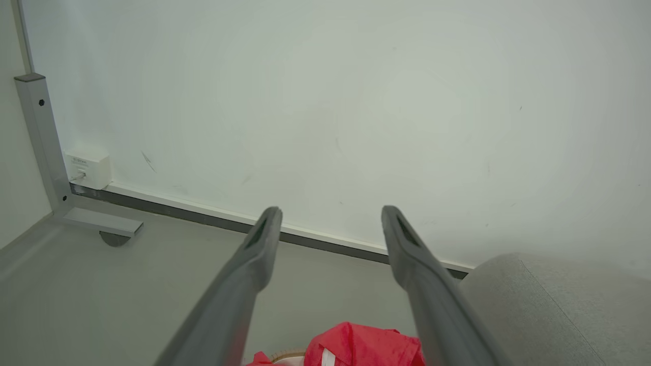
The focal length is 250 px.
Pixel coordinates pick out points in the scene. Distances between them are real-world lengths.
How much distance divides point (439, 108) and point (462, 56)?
0.383 feet

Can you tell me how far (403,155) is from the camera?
0.662 meters

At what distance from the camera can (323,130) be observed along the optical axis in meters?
0.622

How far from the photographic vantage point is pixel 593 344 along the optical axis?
0.375 metres

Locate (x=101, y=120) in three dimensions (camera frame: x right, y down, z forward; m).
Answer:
(-0.559, -0.184, 0.592)

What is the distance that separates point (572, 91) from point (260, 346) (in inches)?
37.50

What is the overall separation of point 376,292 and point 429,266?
2.484ft

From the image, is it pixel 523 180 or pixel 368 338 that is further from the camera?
pixel 523 180

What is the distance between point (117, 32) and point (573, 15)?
97.4 cm

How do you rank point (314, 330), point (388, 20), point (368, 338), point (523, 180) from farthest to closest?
1. point (523, 180)
2. point (314, 330)
3. point (388, 20)
4. point (368, 338)

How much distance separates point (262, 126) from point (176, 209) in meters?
0.376

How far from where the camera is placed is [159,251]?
64.6cm

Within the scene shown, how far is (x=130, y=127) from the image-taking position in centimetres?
60.3

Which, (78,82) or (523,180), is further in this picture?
(523,180)

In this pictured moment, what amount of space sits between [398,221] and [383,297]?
745 millimetres

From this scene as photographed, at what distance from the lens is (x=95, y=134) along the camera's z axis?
24.02 inches

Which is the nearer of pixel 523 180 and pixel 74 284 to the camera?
pixel 74 284

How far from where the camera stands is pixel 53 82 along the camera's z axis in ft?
1.768

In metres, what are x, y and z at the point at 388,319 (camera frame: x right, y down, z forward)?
(0.174, 0.355, 0.694)

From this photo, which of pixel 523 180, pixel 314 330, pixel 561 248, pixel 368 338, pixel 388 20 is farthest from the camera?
pixel 561 248

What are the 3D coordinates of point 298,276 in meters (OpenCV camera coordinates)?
(-0.081, 0.241, 0.723)

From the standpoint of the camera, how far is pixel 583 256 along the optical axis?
887 mm

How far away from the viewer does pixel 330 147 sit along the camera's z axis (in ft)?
2.121
